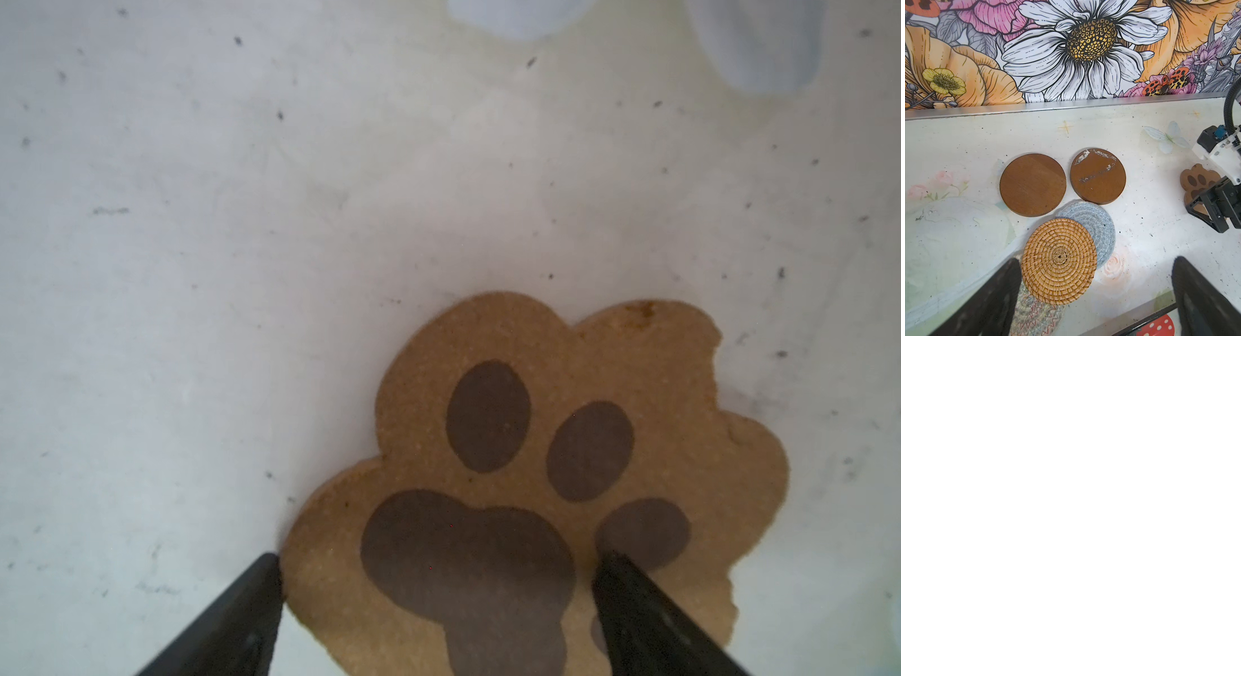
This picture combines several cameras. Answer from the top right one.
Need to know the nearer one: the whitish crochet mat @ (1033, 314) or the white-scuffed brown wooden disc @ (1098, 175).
the whitish crochet mat

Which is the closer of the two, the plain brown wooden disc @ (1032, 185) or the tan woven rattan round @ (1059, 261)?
the tan woven rattan round

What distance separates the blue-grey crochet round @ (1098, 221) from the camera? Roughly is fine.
323mm

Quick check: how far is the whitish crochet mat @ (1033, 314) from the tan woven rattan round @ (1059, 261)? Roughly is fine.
65mm

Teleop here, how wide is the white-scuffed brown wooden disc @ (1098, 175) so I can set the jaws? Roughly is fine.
110mm

